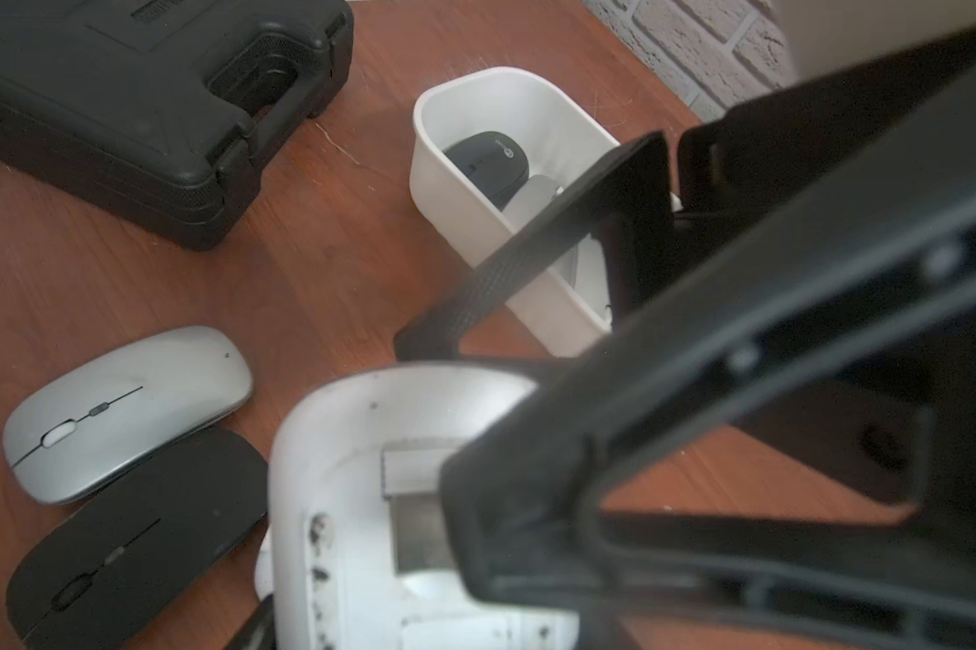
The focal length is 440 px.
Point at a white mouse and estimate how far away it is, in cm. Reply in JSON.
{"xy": [172, 382], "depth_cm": 22.8}
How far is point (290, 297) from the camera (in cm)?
29.7
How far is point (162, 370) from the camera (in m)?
0.230
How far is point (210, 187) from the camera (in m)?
0.253
